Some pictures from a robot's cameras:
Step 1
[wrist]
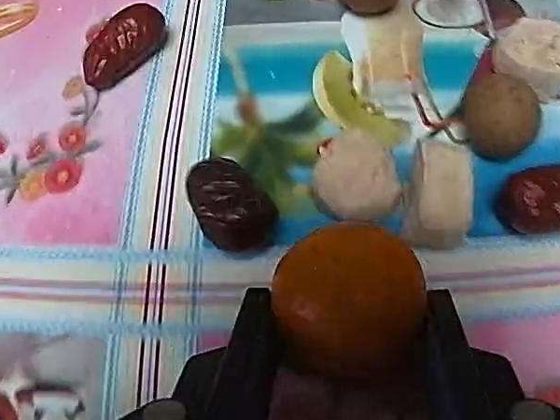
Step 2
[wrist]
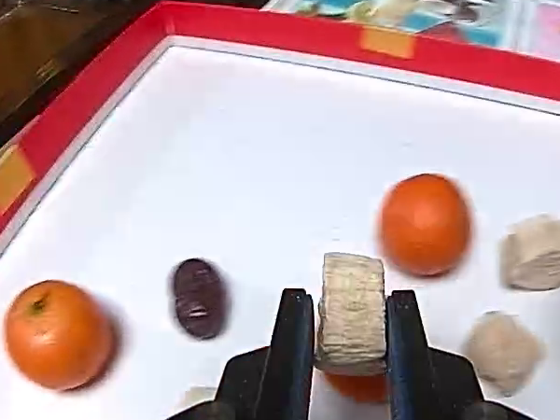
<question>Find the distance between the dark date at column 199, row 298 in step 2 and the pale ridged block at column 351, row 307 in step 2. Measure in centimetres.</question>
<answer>Roughly 8.0 cm in a straight line.</answer>
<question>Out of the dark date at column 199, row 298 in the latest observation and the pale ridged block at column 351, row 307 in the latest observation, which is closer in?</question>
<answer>The pale ridged block, it seems.</answer>
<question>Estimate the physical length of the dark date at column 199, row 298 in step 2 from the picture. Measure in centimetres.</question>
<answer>close to 2.7 cm</answer>
